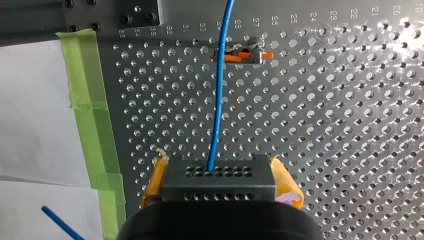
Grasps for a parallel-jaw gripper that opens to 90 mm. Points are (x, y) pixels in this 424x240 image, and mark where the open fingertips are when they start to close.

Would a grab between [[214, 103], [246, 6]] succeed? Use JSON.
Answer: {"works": true}

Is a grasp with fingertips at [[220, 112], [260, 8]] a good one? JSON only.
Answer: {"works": true}

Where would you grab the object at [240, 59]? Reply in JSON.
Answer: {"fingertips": [[208, 44], [269, 74]]}

